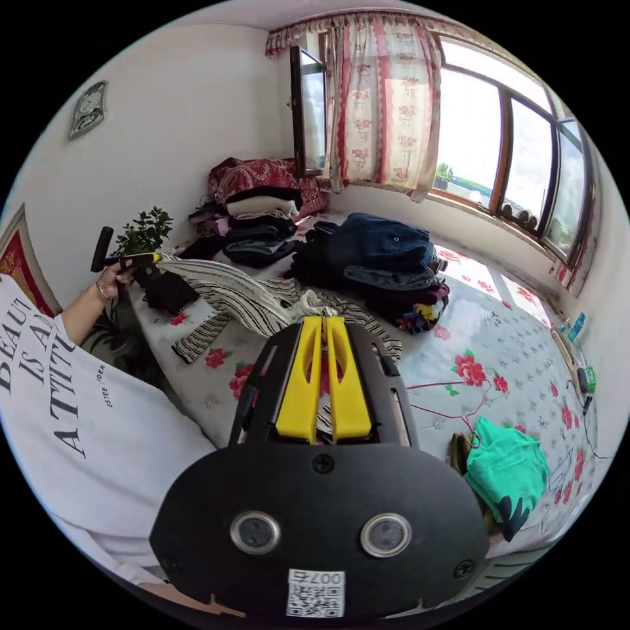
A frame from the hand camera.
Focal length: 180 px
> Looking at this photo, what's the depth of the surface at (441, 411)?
I'd say 42 cm.
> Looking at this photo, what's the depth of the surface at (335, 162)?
I'd say 142 cm.
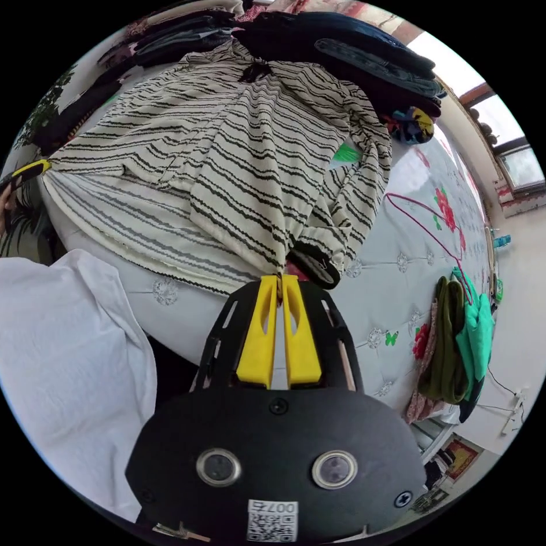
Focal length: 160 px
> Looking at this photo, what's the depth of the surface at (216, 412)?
I'd say 4 cm.
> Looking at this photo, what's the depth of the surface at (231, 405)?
I'd say 4 cm.
